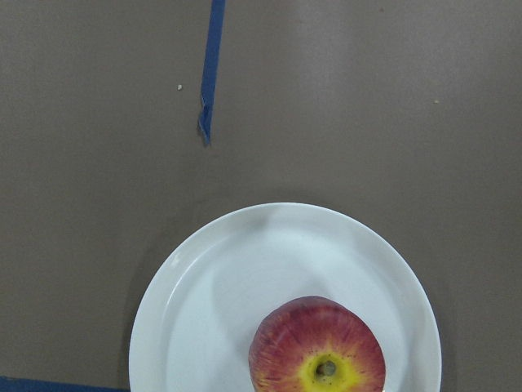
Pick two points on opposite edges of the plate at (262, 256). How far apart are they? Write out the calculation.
True size ≈ 17.3 cm
Edges: (143, 297), (426, 297)
Size in the image = 426 - 143 = 283 px
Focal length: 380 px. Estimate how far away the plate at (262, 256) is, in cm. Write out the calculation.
Distance = focal length × true size / size in the image = 380 × 17.3 / 283 = 23.2 cm
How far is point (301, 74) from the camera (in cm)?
26.9
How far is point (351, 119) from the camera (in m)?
0.265
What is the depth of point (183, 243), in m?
0.233
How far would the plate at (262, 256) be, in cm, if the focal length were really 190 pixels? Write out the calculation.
Distance = focal length × true size / size in the image = 190 × 17.3 / 283 = 11.6 cm
